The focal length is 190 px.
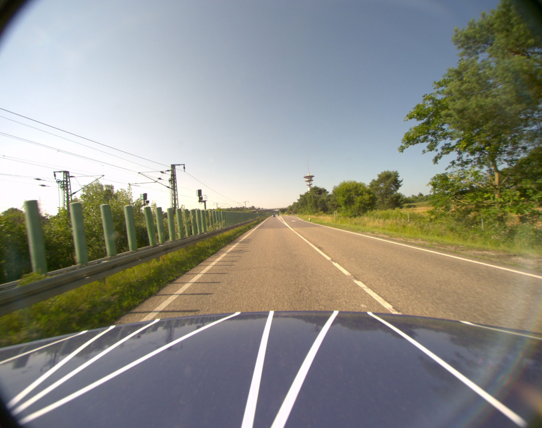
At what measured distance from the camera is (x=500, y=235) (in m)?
7.82

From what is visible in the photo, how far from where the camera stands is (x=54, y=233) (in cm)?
610

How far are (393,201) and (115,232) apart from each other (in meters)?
87.4

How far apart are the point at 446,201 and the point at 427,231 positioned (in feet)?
8.92

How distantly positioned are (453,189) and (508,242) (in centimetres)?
415

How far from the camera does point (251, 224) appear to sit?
89.1 feet

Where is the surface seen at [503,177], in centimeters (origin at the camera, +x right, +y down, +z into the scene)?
(1058, -176, 871)

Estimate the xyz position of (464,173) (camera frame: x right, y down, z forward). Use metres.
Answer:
(9.16, -2.02, 9.04)

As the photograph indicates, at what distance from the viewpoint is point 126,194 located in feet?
32.4

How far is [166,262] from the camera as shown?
640 centimetres

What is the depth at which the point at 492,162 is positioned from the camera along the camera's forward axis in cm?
772

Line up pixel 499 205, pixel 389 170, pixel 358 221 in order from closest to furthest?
pixel 499 205 → pixel 358 221 → pixel 389 170

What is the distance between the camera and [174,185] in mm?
23830

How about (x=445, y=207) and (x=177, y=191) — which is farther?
(x=177, y=191)

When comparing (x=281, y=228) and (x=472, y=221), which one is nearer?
(x=472, y=221)

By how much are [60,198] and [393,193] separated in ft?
286

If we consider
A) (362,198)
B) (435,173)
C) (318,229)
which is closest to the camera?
(435,173)

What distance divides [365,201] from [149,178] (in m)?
26.1

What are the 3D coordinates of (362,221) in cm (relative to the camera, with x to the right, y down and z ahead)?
(835, 50, 1758)

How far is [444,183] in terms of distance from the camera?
10.1m

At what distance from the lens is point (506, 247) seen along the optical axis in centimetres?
702

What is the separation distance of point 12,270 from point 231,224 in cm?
1294

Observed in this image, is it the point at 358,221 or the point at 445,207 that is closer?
the point at 445,207
